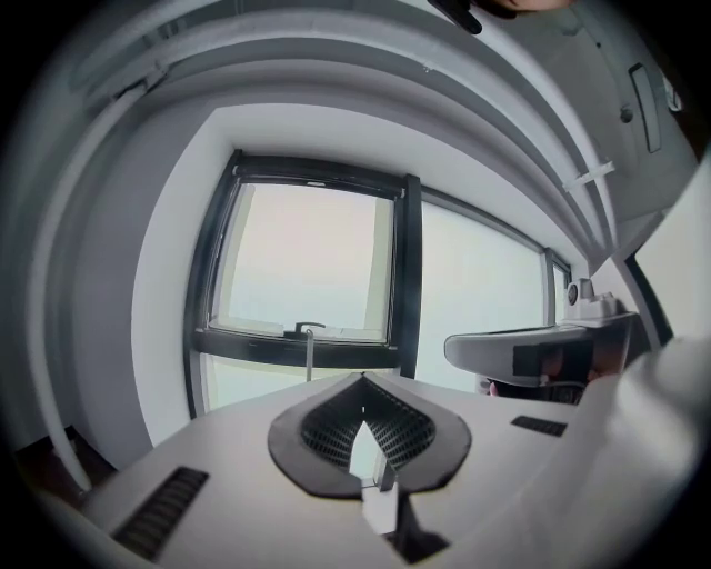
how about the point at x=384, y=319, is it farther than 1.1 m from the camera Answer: no
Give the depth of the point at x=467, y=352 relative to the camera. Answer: Roughly 0.103 m.
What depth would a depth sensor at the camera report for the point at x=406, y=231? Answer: Close to 0.725 m.
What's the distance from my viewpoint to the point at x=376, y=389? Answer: Estimated at 0.091 m.
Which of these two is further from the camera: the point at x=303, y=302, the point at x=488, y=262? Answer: The point at x=488, y=262 sits farther back.
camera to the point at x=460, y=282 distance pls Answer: The point at x=460, y=282 sits about 0.861 m away.
